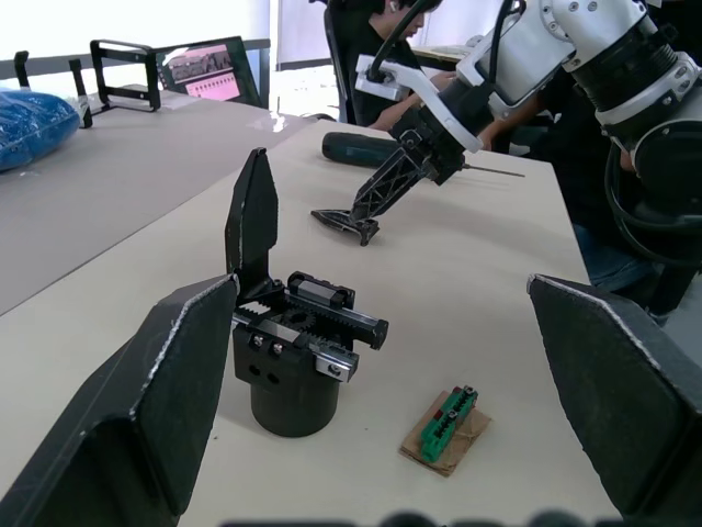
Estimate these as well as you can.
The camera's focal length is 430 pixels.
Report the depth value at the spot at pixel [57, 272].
It's about 0.319 metres away.
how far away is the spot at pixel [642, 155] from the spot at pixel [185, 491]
Estimated: 0.350 metres.
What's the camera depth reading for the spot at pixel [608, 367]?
I'd say 0.073 metres.
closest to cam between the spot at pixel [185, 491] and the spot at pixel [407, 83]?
The nearer one is the spot at pixel [185, 491].
